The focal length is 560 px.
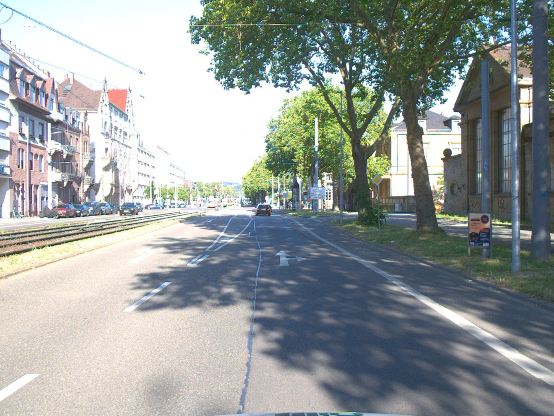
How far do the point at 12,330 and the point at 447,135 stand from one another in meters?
68.7

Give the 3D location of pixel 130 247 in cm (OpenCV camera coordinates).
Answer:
(-492, 126, 1887)

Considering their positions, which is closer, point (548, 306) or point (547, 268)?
point (548, 306)

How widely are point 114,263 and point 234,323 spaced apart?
7.48 m

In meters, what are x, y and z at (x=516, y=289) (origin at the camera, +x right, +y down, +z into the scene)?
(4.51, 1.47, 10.44)

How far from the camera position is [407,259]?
1722 centimetres

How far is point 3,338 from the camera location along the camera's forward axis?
6401 millimetres

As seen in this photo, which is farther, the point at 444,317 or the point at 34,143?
the point at 34,143

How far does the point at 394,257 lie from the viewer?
17.9 meters

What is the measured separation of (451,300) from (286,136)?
189 feet

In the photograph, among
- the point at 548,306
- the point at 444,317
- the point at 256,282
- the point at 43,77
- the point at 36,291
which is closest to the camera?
the point at 444,317

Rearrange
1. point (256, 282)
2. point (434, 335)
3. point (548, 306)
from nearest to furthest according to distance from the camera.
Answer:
point (434, 335) < point (548, 306) < point (256, 282)

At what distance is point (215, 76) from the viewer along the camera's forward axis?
2226cm

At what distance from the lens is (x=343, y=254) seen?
60.6 feet

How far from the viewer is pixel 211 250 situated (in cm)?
1854

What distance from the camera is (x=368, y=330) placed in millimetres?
6981

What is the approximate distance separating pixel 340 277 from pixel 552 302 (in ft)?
14.4

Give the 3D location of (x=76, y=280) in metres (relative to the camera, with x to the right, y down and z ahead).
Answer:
(-3.93, 1.34, 11.03)

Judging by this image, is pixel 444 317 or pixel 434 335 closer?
pixel 434 335

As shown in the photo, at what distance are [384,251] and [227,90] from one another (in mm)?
9796

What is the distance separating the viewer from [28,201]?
62.5 metres

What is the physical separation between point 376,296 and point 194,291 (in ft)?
10.4

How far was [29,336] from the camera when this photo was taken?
6483 mm
